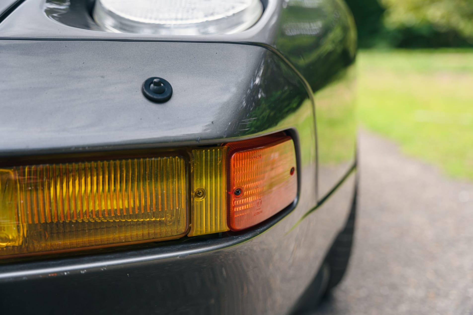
From where the picture was taken, the spot at pixel <226, 185> is about seventy centimetres away.
The scene depth at the black grommet on hood @ <157, 89> is sixty-seven centimetres.
The Euclidean distance from the amber turn signal lens @ <260, 179> to the ribbed yellow lens @ <209, 191> measures six centimetres.
In this image, the depth of the amber turn signal lens @ <260, 179> is roughly seventy-three centimetres.
Seen from the camera, the spot at pixel <104, 147> lies at a depth of sixty-four centimetres.
The spot at pixel <158, 176> lies at a distance from the black grommet on hood @ <157, 89> of about nine centimetres.
Looking through the camera, the ribbed yellow lens @ <209, 191> is about sixty-nine centimetres away.
